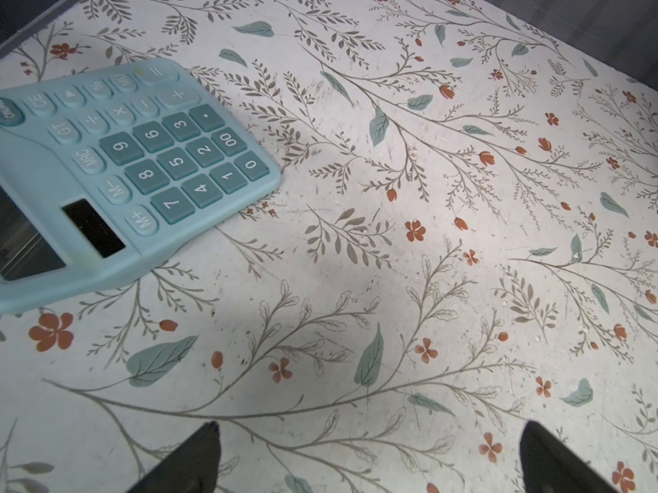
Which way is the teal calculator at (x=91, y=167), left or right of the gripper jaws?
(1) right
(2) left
(2) left
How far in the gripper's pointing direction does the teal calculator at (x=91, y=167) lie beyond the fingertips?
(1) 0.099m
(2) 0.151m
(1) 0.099m
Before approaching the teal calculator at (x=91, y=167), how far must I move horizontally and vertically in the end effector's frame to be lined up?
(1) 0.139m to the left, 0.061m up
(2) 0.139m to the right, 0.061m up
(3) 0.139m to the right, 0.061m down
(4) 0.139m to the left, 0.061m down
(1) 0.139m to the left, 0.061m up
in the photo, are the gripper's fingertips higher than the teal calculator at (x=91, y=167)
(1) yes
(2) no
(2) no
